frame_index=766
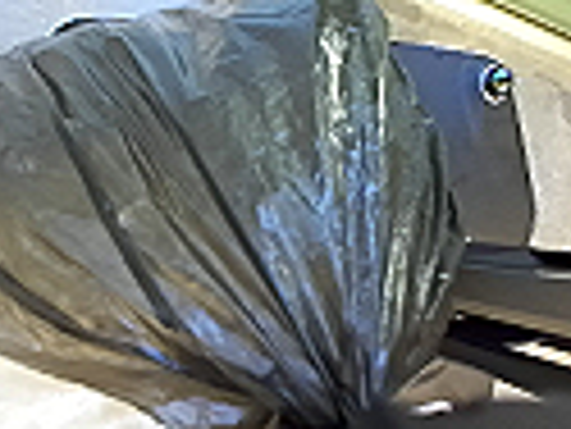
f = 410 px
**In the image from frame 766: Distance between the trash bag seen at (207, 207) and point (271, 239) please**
2.5 centimeters

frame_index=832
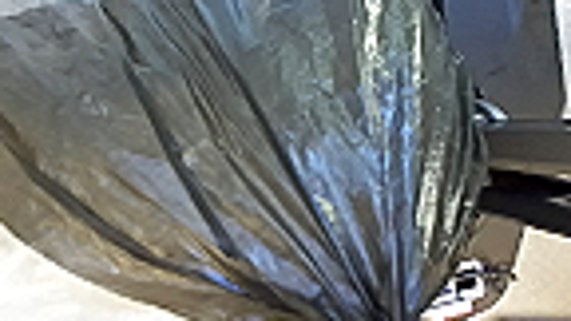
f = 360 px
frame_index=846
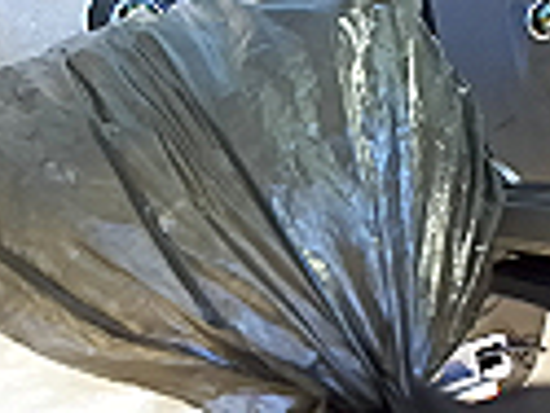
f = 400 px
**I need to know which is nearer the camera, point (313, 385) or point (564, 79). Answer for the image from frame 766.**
point (313, 385)

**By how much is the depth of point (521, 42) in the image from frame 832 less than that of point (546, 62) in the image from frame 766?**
60.4 centimeters

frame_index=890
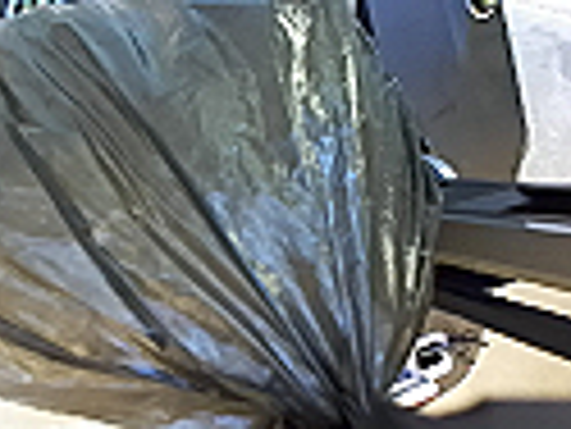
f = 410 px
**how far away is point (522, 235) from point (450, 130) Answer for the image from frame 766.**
19.7 centimeters

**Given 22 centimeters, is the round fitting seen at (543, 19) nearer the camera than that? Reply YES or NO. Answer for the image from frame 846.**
NO

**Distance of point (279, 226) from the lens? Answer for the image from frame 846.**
13.3 centimeters

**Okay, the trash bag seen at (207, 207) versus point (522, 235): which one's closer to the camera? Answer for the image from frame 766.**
the trash bag seen at (207, 207)

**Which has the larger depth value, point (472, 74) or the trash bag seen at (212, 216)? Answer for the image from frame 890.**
point (472, 74)

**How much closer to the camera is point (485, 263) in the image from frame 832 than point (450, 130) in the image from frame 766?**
8.7 centimeters

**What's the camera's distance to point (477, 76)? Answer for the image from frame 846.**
52.8 centimeters

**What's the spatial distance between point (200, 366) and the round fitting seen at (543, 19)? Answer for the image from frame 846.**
62.5 centimeters

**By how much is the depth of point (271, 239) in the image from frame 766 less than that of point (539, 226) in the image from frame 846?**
6.9 centimeters

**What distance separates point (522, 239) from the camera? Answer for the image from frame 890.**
18.6 centimeters

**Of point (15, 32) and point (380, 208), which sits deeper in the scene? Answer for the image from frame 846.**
point (15, 32)

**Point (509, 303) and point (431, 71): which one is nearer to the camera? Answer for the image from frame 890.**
point (509, 303)

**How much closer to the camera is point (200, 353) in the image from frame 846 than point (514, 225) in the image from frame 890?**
5.1 centimeters

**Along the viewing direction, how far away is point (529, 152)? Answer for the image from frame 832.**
20.2 centimeters

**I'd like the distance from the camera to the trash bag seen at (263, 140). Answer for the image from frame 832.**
13.8 centimeters

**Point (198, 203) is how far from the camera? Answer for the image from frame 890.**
13.3 centimeters

